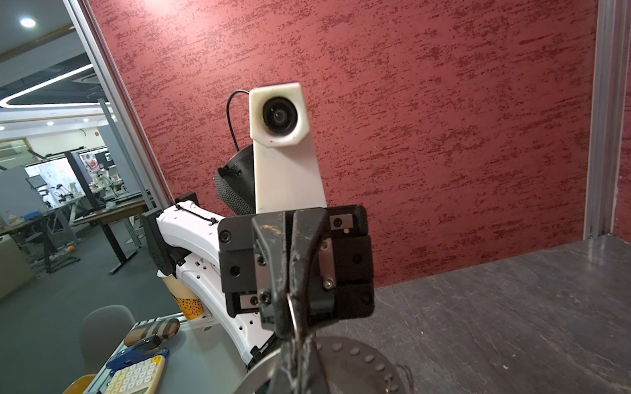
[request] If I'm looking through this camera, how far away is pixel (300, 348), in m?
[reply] Maybe 0.087m.
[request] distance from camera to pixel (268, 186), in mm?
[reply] About 181mm from the camera.
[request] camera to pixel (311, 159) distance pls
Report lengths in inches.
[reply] Roughly 7.2in from the viewpoint.
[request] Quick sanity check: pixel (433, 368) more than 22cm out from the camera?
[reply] yes
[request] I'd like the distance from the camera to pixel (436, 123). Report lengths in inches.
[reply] I'd estimate 25.4in.
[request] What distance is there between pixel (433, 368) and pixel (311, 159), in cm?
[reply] About 47.6cm, straight-line.
